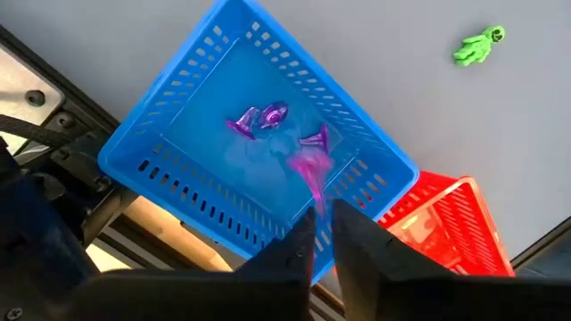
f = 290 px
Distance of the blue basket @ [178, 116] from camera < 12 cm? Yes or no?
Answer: No
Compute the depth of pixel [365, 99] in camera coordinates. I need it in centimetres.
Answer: Approximately 22.4 cm
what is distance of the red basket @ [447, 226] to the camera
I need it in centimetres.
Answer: Approximately 26.5 cm
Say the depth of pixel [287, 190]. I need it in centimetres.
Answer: Approximately 23.4 cm
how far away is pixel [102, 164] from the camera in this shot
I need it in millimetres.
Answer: Approximately 143 mm
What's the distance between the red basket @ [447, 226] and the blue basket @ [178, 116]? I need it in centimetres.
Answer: Approximately 25.0 cm
